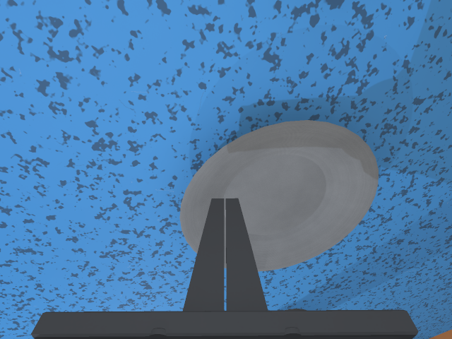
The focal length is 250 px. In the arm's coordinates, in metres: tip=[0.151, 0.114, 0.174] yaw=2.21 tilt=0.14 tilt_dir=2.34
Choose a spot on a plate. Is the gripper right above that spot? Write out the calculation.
Plate: at (287, 189)
Where the gripper would land: (208, 125)
Gap right in the picture ≈ 0.070 m
Gap up in the picture ≈ -0.068 m
Picture right, in the arm's axes = (cos(yaw), sin(yaw)) = (cos(2.21), sin(2.21)) = (-0.597, 0.803)
Picture up, in the arm's axes = (-sin(yaw), cos(yaw)) = (-0.803, -0.597)
Move = gap right · picture right + gap up · picture up = 0.070 · (-0.597, 0.803) + (-0.068) · (-0.803, -0.597) = (0.013, 0.097) m
New position = tip + move = (0.151, 0.114) + (0.013, 0.097) = (0.164, 0.211) m
Length of the move = √(0.013² + 0.097²) = 0.098 m
Lined up (within 0.02 m)? 0.098 ≥ 0.02, so no
